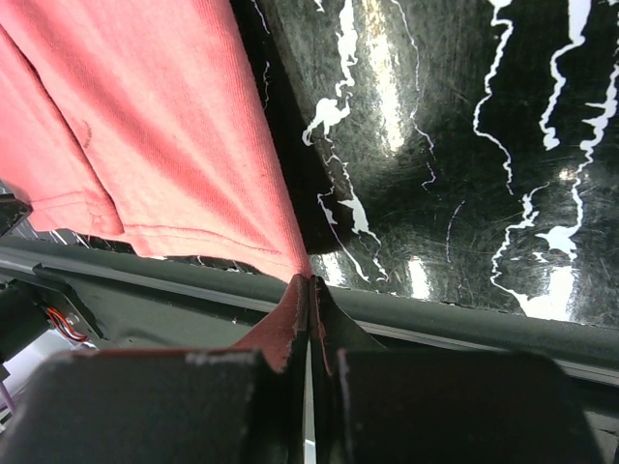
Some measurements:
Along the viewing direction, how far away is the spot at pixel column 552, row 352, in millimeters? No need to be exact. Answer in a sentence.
The camera is 138 mm from the spot at pixel column 552, row 352.

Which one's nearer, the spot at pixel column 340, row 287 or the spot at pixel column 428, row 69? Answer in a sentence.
The spot at pixel column 428, row 69 is nearer.

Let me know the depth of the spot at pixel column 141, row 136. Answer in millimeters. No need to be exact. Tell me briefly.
Depth: 163 mm.

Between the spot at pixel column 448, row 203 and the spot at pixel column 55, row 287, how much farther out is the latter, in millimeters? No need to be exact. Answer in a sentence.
It's 238 mm farther away.

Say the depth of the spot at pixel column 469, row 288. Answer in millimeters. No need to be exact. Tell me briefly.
Roughly 137 mm.

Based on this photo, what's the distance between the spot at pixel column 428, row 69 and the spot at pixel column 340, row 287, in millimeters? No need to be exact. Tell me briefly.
Straight line: 100 mm.

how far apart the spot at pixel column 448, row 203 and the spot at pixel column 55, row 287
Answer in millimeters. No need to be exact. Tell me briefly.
About 381 mm apart.

